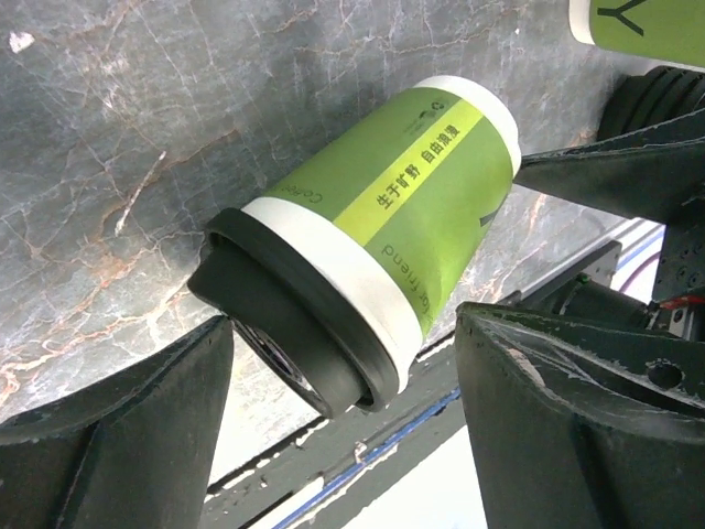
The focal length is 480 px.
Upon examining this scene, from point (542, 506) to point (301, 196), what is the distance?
100 mm

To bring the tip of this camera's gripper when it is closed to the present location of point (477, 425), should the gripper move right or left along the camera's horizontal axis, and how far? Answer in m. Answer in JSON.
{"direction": "right", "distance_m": 0.036}

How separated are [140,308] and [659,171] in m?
0.206

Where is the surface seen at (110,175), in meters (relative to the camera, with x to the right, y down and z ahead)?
(-0.080, -0.029, 0.155)

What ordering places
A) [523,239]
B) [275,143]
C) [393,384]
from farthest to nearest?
[523,239] → [275,143] → [393,384]

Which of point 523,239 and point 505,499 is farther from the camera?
point 523,239

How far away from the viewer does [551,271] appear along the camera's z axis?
42.5 centimetres

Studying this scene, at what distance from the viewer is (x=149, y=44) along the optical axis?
0.148 metres

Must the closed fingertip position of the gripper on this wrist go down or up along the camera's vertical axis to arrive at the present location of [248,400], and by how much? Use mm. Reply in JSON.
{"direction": "down", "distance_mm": 49}

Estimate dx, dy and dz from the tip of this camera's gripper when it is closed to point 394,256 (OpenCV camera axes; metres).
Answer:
(0.016, -0.022, -0.007)

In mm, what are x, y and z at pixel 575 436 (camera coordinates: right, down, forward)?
(33, 25, 70)

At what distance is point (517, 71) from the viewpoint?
27.7 cm

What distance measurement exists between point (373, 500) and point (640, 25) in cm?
35.6

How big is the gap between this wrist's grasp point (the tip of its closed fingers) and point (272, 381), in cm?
10.9

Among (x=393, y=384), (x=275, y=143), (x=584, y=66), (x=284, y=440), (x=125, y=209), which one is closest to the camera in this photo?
(x=393, y=384)

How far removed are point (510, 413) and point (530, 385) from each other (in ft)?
0.035

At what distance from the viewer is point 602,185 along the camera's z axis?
0.668ft

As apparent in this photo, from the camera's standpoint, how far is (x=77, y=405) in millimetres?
82

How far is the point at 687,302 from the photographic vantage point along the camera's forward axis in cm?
18.9

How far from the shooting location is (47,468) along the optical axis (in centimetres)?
5.7

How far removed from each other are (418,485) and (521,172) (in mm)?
299

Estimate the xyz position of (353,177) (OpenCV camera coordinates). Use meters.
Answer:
(0.000, -0.027, 0.149)

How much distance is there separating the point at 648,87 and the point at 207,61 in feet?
1.069

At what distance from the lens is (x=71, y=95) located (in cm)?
13.9

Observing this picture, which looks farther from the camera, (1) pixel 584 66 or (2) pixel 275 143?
(1) pixel 584 66

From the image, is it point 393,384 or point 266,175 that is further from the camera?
point 266,175

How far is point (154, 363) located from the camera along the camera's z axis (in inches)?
4.08
